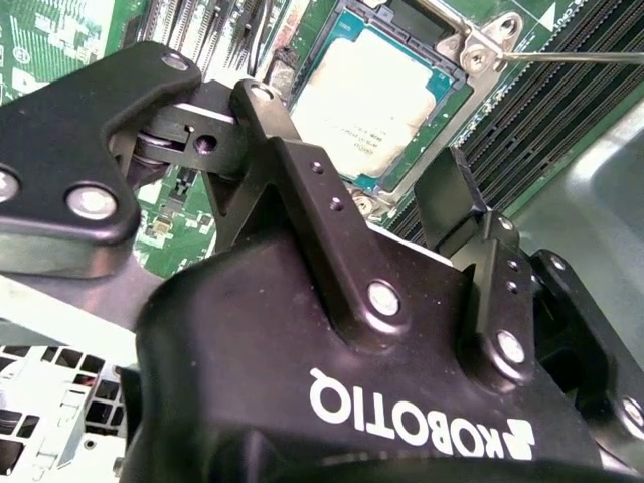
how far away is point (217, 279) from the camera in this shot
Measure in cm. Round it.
7
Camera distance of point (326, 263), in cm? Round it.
8
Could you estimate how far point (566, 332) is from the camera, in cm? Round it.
12
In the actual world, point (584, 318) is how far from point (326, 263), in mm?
91
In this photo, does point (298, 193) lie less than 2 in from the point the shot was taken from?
no
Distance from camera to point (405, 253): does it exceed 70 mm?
yes
